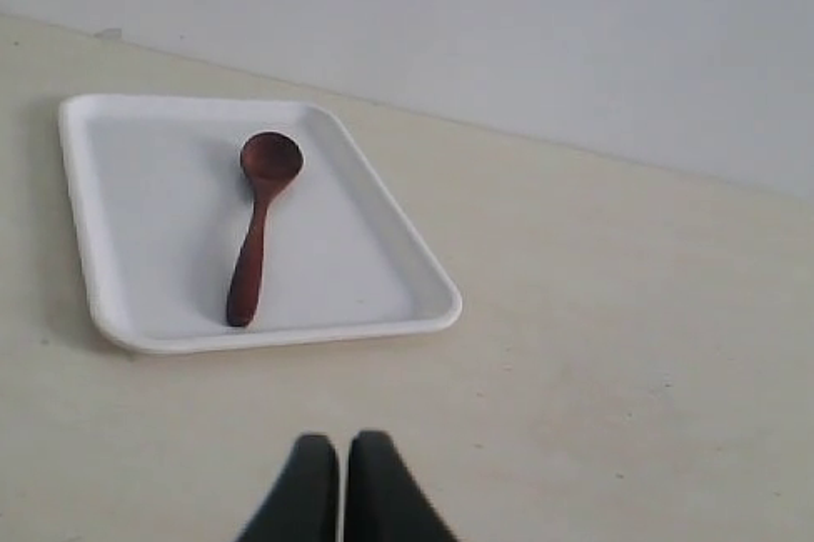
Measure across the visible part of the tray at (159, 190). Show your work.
True size ≈ 19.5 cm
Opposite edges: (78, 228), (393, 202)
Size in the image = √((393 - 78)² + (228 - 202)²) = 316 px
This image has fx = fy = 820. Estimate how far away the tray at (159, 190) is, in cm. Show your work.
Depth = focal length · true size / size in the image = 820 · 19.5 / 316 = 50.6 cm
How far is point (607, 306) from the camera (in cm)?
49.6
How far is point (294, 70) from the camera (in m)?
0.66
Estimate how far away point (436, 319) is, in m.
0.43
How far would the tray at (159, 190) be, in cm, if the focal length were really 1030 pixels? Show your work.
Depth = focal length · true size / size in the image = 1030 · 19.5 / 316 = 63.6 cm
